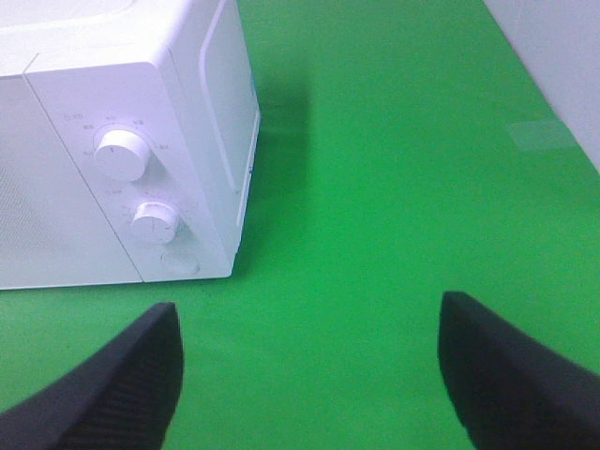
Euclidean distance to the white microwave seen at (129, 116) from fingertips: 266 millimeters
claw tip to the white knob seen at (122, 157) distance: 265 millimeters
